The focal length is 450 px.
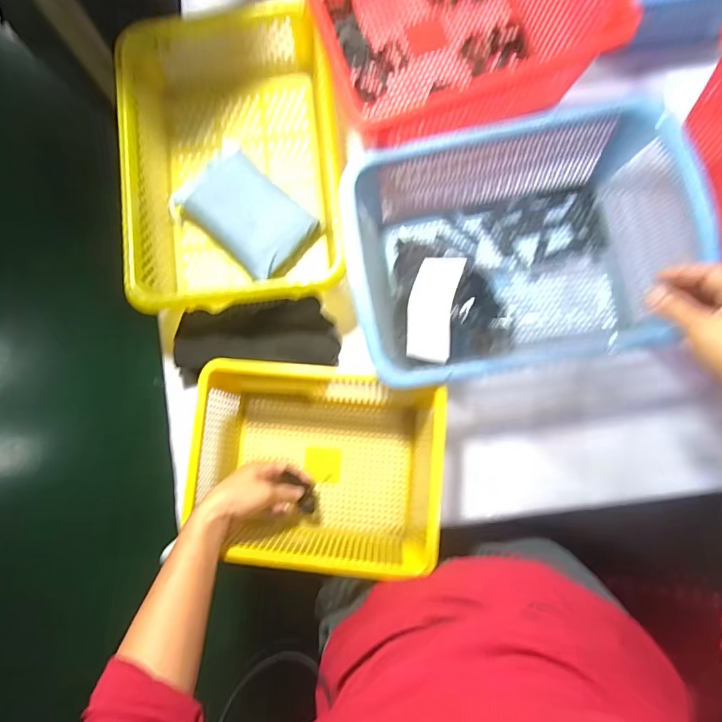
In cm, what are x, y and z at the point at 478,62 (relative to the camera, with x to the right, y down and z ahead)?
(15.5, -39.3, 64.9)

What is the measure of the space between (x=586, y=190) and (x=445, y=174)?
190mm

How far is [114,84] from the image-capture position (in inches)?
22.57

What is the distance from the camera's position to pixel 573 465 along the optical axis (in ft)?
1.769

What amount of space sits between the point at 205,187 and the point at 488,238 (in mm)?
366

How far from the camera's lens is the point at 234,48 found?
62.7 cm

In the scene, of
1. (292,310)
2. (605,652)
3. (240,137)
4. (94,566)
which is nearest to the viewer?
(605,652)

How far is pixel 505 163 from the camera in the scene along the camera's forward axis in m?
0.555

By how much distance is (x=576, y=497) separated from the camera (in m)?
0.533

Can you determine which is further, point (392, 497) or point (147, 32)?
point (147, 32)

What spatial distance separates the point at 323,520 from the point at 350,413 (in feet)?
0.443

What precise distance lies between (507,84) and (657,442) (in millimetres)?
430

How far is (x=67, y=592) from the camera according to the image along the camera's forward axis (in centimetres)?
145.0

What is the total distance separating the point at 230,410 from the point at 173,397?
0.082 m

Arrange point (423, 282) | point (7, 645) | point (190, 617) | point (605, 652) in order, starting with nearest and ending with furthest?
point (605, 652) < point (190, 617) < point (423, 282) < point (7, 645)

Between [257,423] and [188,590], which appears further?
[257,423]

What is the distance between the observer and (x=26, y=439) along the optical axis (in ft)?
4.729

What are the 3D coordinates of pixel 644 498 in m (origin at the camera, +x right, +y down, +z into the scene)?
(0.327, 0.162, 0.522)

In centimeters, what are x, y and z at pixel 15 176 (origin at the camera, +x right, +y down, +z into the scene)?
(-118.1, -62.0, 154.1)

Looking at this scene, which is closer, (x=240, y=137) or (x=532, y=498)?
(x=532, y=498)

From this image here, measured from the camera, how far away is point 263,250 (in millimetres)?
568

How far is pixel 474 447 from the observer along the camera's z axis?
0.539 m
